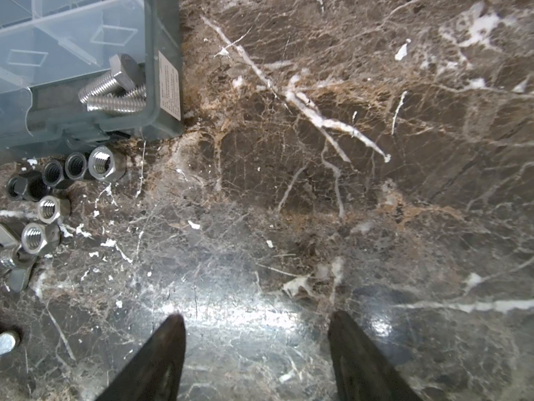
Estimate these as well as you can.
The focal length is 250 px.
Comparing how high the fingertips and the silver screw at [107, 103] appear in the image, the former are lower.
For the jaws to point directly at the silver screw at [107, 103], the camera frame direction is up.
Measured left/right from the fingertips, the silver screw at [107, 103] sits 0.09 m left.
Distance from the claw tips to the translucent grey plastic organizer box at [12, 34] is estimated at 0.22 m.
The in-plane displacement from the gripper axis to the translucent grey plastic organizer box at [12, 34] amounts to 0.15 m left and 0.10 m up.
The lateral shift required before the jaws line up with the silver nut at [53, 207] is 0.17 m left.
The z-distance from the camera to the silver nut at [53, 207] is 0.20 m.
